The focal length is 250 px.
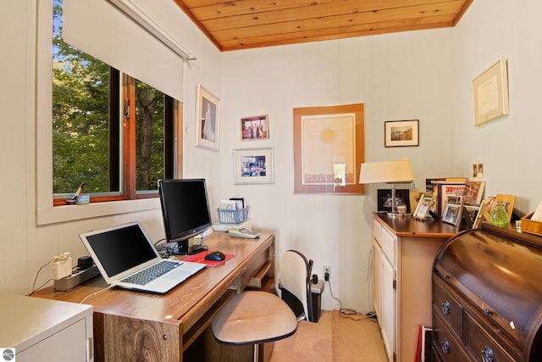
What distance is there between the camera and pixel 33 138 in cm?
100

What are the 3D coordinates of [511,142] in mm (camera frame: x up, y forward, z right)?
(226, 1422, 1396)

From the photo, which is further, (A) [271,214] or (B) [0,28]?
(A) [271,214]

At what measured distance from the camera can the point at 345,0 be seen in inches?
73.5

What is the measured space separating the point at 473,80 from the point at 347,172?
1.13 m

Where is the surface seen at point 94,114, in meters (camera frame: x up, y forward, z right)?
(0.37, 1.36, -0.98)

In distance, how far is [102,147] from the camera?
141 cm

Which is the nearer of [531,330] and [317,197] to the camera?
[531,330]

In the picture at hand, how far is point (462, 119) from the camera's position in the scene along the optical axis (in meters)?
2.02

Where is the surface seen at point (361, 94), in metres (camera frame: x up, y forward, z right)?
(0.81, 2.30, 0.84)

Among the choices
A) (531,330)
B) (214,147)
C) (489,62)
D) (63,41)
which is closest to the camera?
(531,330)

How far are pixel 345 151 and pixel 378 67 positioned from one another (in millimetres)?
821

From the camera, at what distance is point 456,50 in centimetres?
212

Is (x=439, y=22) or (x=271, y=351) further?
(x=439, y=22)

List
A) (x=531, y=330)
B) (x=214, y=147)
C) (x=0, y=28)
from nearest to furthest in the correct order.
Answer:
1. (x=531, y=330)
2. (x=0, y=28)
3. (x=214, y=147)

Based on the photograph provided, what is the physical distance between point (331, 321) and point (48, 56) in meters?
2.56

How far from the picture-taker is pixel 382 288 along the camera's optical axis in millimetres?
1818

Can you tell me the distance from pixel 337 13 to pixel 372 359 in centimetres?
265

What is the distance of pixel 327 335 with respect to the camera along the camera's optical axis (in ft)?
6.49

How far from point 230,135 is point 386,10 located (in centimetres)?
173

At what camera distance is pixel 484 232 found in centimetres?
121

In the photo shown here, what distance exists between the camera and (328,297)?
234 cm

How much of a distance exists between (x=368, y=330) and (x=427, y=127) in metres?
1.81
